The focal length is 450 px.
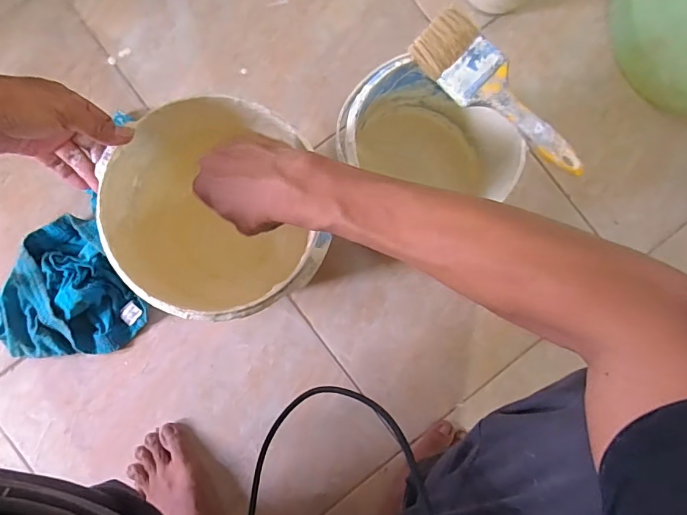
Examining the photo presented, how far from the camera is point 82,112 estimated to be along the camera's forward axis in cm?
35.8

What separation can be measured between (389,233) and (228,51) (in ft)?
1.473

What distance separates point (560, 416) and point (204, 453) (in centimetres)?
44.5

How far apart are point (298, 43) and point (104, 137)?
0.344 m

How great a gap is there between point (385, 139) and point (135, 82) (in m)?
0.343

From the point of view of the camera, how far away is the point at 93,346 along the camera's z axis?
1.763 feet

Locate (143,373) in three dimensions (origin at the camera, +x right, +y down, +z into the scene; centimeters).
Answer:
(-25.7, 14.9, 55.3)

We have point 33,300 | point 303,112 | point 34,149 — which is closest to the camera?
point 34,149

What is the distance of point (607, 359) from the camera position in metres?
0.239

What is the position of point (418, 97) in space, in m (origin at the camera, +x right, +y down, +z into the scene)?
(0.085, -0.185, 0.538)

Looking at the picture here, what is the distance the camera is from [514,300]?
0.274 m

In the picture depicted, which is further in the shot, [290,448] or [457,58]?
[290,448]

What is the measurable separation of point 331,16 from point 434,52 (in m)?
0.263

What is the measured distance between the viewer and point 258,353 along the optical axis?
0.571 meters

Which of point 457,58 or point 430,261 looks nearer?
point 430,261

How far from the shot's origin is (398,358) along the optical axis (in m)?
0.586

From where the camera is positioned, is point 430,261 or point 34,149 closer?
point 430,261

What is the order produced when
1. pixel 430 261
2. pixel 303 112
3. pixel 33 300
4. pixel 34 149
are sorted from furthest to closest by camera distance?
1. pixel 303 112
2. pixel 33 300
3. pixel 34 149
4. pixel 430 261

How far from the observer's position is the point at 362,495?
1.839 feet

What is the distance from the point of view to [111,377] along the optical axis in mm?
548

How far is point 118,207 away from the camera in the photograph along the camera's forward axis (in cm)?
41.9

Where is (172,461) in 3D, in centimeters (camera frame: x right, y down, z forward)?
(-21.0, 25.0, 52.5)

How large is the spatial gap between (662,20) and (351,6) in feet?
1.257
